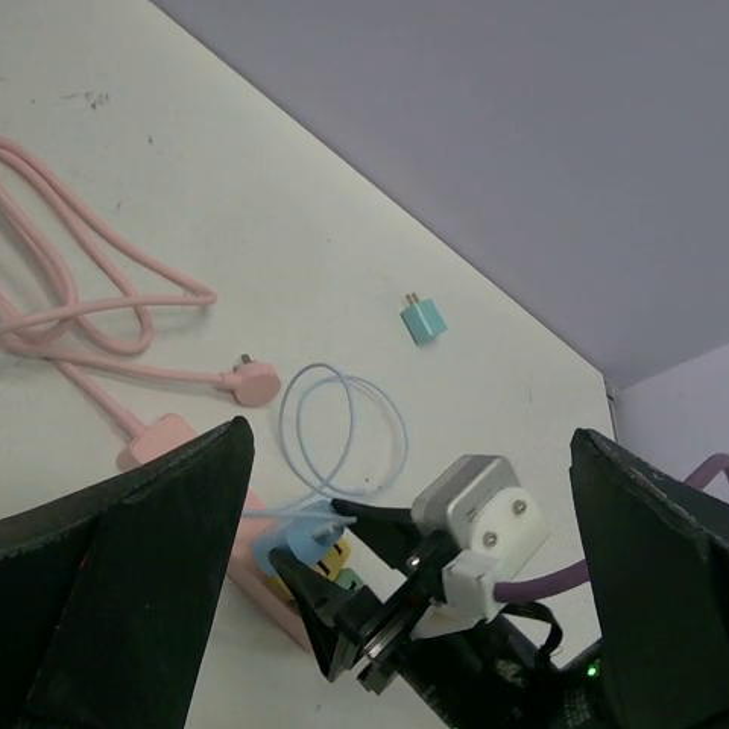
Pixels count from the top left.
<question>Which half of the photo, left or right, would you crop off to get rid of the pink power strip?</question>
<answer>Left.</answer>
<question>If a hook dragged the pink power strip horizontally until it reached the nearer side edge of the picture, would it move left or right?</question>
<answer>Left.</answer>
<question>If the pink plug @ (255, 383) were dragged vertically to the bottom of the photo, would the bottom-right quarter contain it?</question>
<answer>No.</answer>
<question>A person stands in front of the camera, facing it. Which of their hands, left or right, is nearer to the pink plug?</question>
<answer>Right.</answer>
